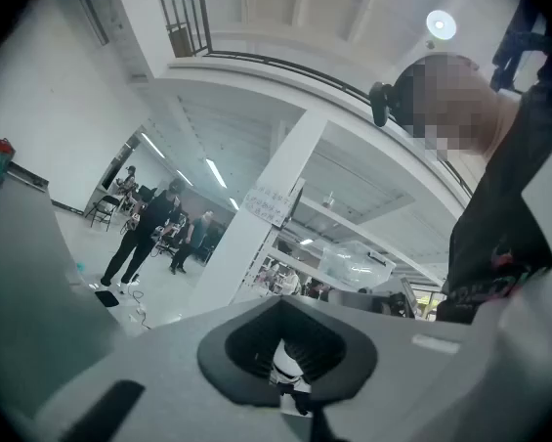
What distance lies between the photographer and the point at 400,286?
180 mm

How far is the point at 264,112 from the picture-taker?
1.406 metres

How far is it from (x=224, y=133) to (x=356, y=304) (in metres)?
2.976

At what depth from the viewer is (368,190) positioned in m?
1.963

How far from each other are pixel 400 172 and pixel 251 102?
5.490 ft

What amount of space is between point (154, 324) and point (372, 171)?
327.7 centimetres

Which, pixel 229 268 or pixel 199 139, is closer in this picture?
pixel 229 268

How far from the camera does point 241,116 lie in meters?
1.879

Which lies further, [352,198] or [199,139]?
[199,139]

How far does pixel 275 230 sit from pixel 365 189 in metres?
1.760

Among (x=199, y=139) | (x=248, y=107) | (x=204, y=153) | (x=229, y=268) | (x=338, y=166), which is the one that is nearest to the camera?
(x=229, y=268)

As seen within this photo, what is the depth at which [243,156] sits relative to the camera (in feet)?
9.216

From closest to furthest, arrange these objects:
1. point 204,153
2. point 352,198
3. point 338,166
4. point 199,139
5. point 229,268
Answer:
1. point 229,268
2. point 338,166
3. point 352,198
4. point 199,139
5. point 204,153

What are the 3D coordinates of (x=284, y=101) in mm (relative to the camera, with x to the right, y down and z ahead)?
(82, -1122, 1171)

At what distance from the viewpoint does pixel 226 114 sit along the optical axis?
194.3 cm

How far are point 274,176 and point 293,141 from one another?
1.175ft

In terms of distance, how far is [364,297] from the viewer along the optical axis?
0.153 metres

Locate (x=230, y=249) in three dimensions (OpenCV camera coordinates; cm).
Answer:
(-26.5, 16.6, 82.0)

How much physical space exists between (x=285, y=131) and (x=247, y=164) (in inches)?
55.02

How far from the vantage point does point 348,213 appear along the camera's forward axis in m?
2.753

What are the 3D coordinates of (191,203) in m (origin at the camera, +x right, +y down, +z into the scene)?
(-2.776, -0.582, 4.496)

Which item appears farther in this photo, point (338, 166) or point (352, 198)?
point (352, 198)

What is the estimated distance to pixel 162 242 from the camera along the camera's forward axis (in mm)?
3712
